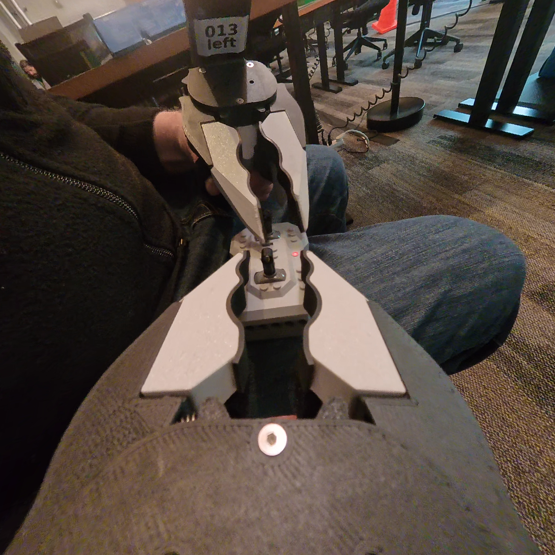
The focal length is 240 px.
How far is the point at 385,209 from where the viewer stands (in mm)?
1198

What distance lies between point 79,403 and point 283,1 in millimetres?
807

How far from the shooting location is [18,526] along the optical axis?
129mm

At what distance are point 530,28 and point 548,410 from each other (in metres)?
1.71

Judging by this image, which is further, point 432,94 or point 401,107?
point 432,94

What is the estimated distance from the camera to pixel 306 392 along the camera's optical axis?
0.471ft

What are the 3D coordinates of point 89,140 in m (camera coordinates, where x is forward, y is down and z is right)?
(0.194, -0.113, -0.155)

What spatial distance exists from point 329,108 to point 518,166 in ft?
5.65

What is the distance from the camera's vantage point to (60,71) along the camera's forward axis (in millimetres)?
1387

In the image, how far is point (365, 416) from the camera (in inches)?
2.45

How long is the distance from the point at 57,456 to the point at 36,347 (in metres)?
0.10

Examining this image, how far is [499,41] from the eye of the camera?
3.706ft

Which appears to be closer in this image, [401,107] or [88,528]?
[88,528]

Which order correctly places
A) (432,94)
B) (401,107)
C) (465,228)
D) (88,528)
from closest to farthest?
(88,528) < (465,228) < (401,107) < (432,94)

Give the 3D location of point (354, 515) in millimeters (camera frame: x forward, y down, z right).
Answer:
(40, 40, 13)

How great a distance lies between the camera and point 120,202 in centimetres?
19.9

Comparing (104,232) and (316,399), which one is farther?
(104,232)

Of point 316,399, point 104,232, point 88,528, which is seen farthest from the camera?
point 104,232

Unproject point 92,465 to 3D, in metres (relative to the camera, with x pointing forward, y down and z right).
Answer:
(0.049, 0.039, -0.038)

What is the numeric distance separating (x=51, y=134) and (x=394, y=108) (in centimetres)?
208.8

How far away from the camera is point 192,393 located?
0.204 feet

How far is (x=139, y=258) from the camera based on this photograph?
7.80 inches

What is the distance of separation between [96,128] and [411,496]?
430mm
